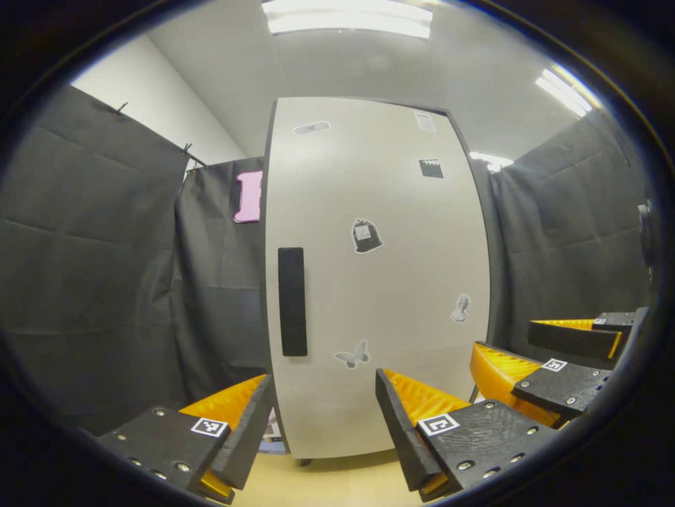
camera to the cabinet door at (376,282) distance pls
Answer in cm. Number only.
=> 28.1
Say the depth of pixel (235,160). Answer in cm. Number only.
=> 115.2
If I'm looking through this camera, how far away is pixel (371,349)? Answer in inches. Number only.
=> 10.5
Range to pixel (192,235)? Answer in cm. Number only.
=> 94.3
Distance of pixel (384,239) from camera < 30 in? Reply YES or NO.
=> YES
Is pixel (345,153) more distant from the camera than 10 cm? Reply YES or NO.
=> YES
